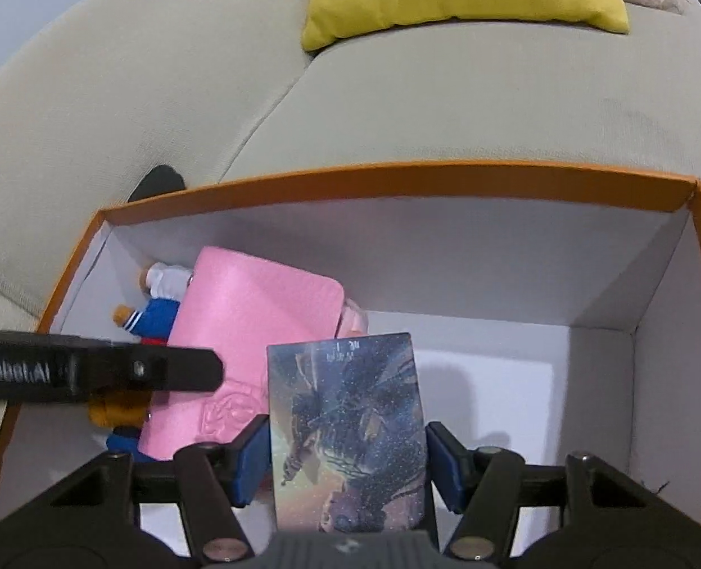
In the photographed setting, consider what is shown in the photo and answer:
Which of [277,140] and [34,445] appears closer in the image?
[34,445]

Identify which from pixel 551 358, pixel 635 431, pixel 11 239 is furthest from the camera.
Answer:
pixel 11 239

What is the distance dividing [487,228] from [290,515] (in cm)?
12.5

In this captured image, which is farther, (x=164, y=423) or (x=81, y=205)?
(x=81, y=205)

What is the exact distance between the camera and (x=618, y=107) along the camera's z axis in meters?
0.283

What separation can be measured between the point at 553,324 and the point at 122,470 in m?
0.204

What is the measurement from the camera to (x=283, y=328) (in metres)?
0.193

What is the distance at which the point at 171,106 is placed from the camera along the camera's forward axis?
0.411 metres

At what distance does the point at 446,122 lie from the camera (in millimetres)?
336

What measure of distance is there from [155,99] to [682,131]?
50.8 cm

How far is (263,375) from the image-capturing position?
182mm

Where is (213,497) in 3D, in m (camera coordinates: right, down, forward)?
(-0.026, 0.039, 0.068)

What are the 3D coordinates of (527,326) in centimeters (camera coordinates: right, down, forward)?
(9.3, 2.1, 20.9)

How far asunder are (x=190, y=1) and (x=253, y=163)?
261 millimetres

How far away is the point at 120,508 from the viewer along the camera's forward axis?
0.060 m

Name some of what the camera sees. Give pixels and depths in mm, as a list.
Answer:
- bear (148,313): 219 mm
- dark blue picture book (349,427): 127 mm
- pink binder (250,320): 188 mm

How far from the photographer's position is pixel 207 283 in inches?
7.34

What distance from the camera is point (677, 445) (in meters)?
0.100
